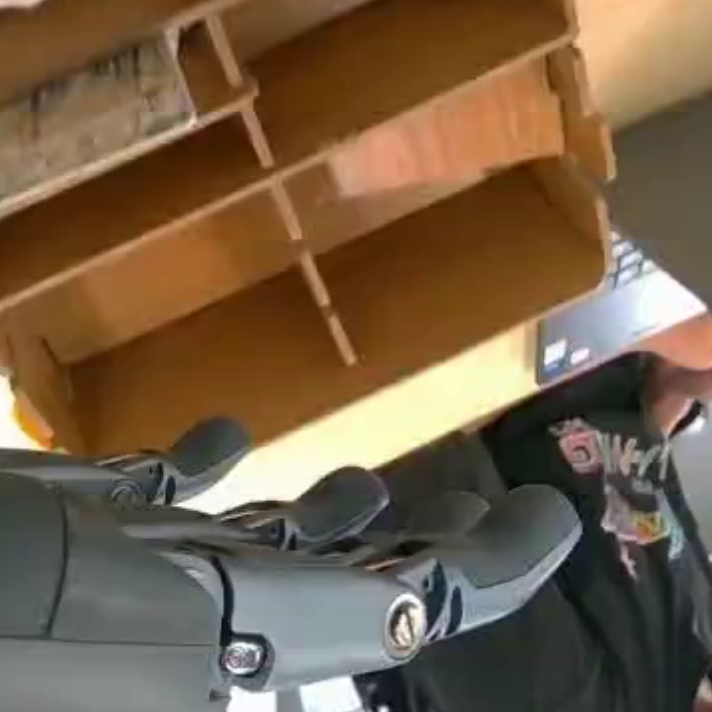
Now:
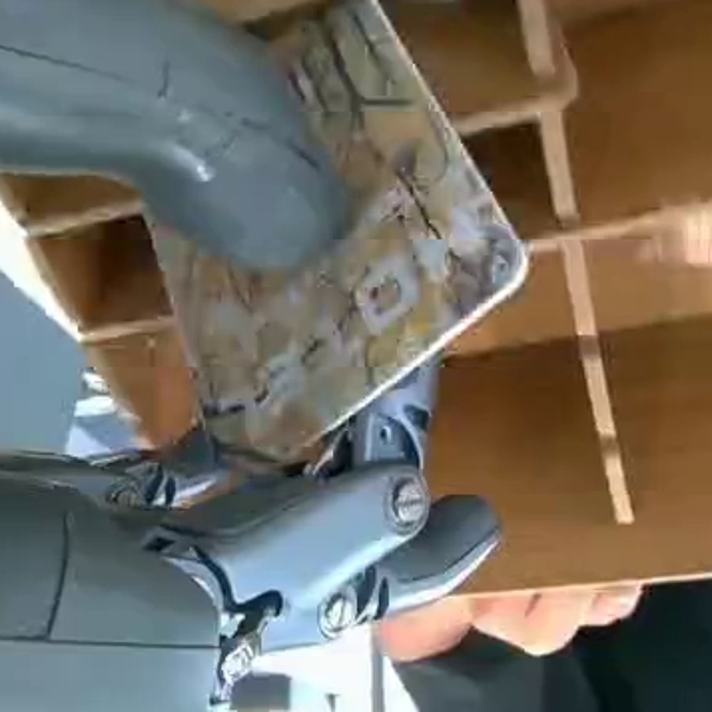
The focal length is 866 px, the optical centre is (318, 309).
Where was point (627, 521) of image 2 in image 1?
[354, 361]
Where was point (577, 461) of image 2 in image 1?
[303, 332]
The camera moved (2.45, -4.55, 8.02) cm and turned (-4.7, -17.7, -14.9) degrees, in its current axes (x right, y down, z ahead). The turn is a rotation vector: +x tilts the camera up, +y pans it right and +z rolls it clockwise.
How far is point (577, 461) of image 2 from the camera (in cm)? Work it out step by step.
In image 1: (303, 332)
Lens distortion: small
Corrected for the turn = (303, 332) rotated by (4.7, 17.7, 14.9) degrees = (579, 292)
Shift in y = 292 - 461 = -169 px
Pixels from centre = 292 - 309 = -17 px
Depth = (focal length * move down - pixels from centre * move ahead) / shift = (866 * (-4.55) - (-17) * 8.02) / (-169) = (-3940.3 - (-136.34)) / (-169) = -3803.96 / (-169) = 22.5 cm
